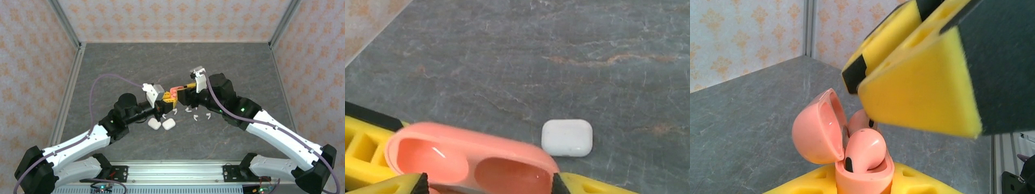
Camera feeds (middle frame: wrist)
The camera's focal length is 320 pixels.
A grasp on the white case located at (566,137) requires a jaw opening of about 2.3 in.
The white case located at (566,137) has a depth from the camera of 14.6 in.
